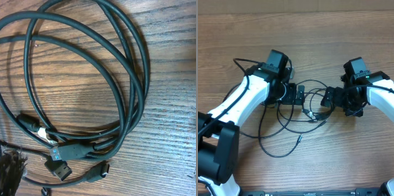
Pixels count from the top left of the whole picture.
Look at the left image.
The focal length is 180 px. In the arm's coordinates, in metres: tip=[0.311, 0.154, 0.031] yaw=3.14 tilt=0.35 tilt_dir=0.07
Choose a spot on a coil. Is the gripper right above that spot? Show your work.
Coil: pixel (130, 81)
Where the gripper would land: (129, 126)
Error right in the image: about -0.001 m
Error up in the image: about 0.032 m
Image right, in the arm's axes = (cos(yaw), sin(yaw)) = (cos(3.14), sin(3.14)) = (-1.000, 0.002)
Image up, in the arm's axes = (-sin(yaw), cos(yaw)) = (-0.002, -1.000)
Move = error right * image right + error up * image up = -0.001 * (-1.000, 0.002) + 0.032 * (-0.002, -1.000) = (0.001, -0.032) m
New position = tip + move = (0.311, 0.154) + (0.001, -0.032) = (0.312, 0.122) m
Distance to move = sqrt(0.001^2 + (-0.032)^2) = 0.032 m
Lined up (within 0.02 m)? 0.032 >= 0.02, so no
